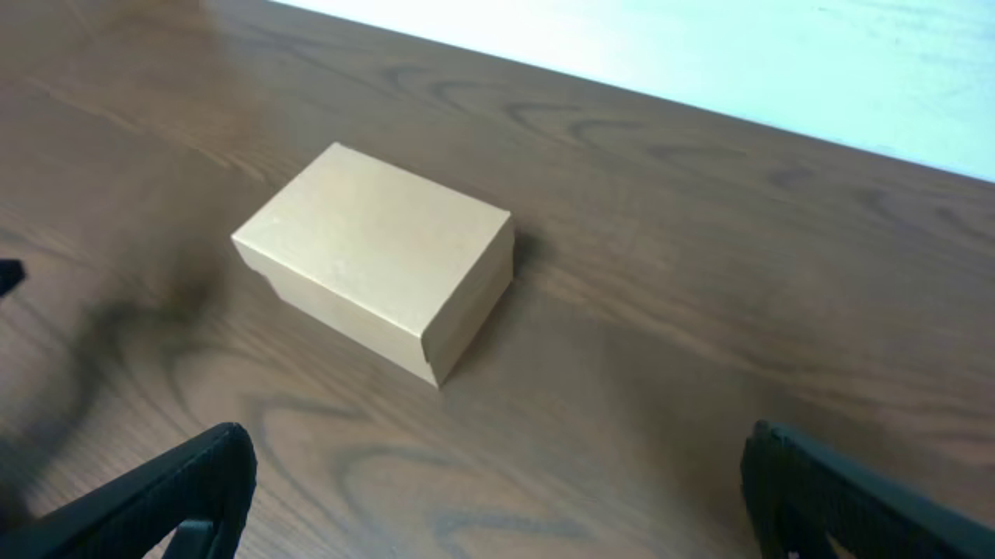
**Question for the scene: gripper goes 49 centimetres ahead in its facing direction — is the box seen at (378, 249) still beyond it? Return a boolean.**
False

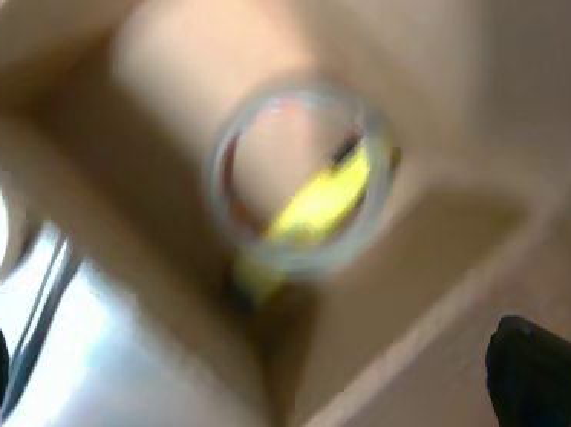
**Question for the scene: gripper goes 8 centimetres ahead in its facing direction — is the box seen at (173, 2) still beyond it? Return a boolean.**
True

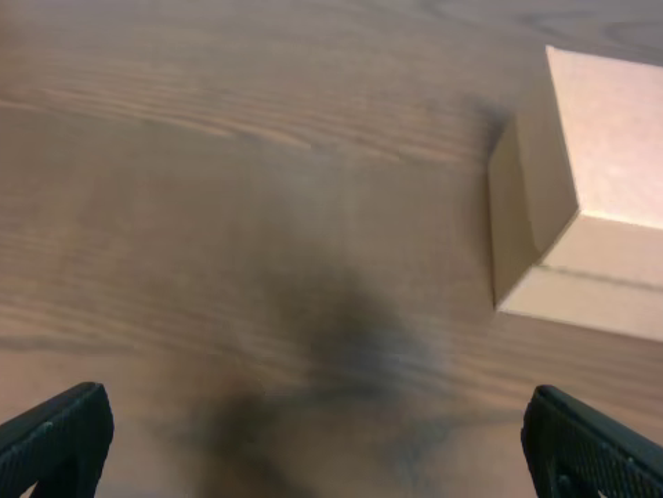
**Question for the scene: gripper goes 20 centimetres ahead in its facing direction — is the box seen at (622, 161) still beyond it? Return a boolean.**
False

